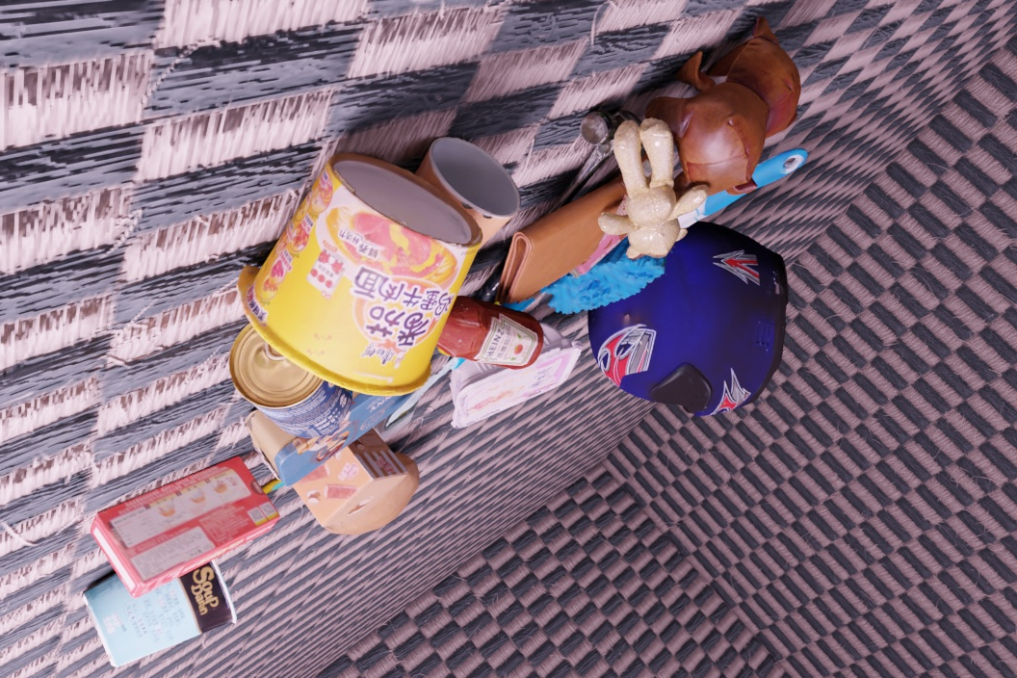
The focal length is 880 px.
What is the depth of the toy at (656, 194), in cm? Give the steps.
Opposite edges: (654, 118), (654, 258)
True size across the line of sight ≈ 13.0 cm
Apparent size = 258 − 118 = 140 px
Distance from the camera = focal length × true size / apparent size = 880 × 13.0 / 140 = 81.7 cm
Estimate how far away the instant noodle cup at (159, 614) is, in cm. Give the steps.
Opposite edges: (96, 628), (224, 578)
True size across the line of sight ≈ 13.6 cm
Apparent size = √((224 − 96)² + (628 − 578)²) = 137 px
Distance from the camera = focal length × true size / apparent size = 880 × 13.6 / 137 = 87.4 cm
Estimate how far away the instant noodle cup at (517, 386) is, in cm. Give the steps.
Opposite edges: (452, 402), (578, 341)
True size across the line of sight ≈ 17.9 cm
Apparent size = √((578 − 452)² + (402 − 341)²) = 140 px
Distance from the camera = focal length × true size / apparent size = 880 × 17.9 / 140 = 112.5 cm
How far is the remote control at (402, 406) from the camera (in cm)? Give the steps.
Opposite edges: (434, 375), (378, 433)
True size across the line of sight ≈ 9.5 cm
Apparent size = √((434 − 378)² + (433 − 375)²) = 81 px
Distance from the camera = focal length × true size / apparent size = 880 × 9.5 / 81 = 103.2 cm
